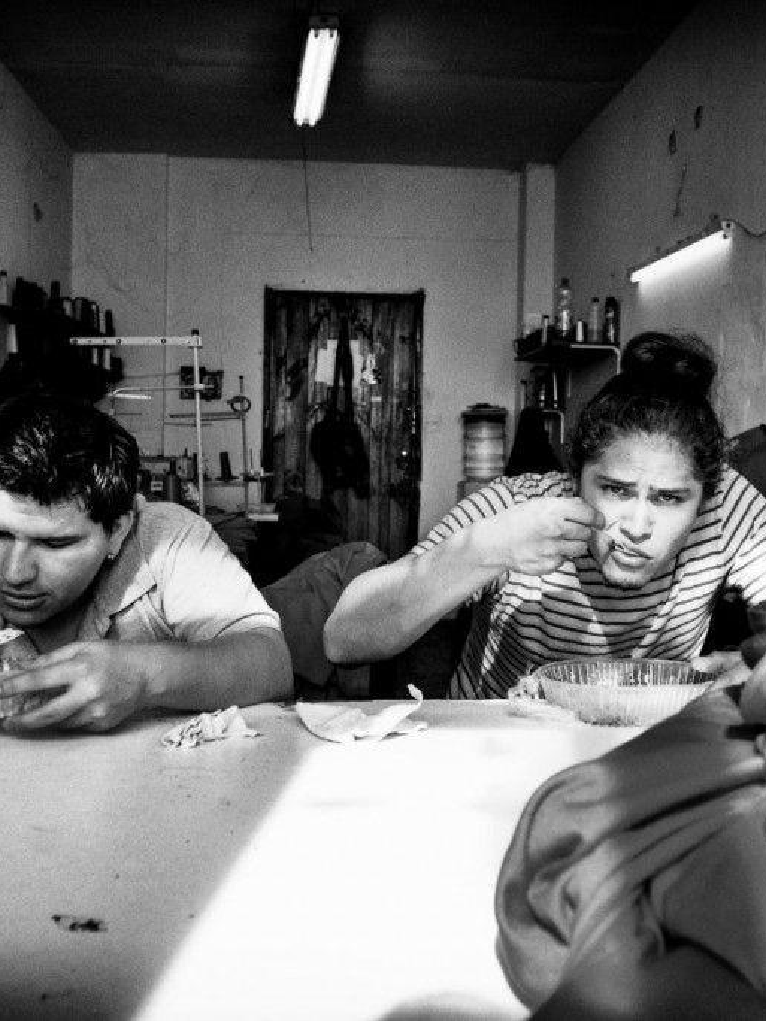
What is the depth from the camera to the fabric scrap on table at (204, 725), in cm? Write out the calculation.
Edge pixels: (161, 743), (253, 729)
True size parallel to the image plane ~ 13.4 cm
Size in the image = sqrt((253 - 161)**2 + (743 - 729)**2) = 93 px
Focal length ~ 1000 px
Depth = focal length * true size / size in the image = 1000 * 13.4 / 93 = 144.1 cm
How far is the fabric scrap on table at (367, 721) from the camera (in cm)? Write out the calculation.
Edge pixels: (297, 717), (423, 700)
True size parallel to the image plane ~ 18.7 cm
Size in the image = sqrt((423 - 297)**2 + (717 - 700)**2) = 127 px
Depth = focal length * true size / size in the image = 1000 * 18.7 / 127 = 147.2 cm
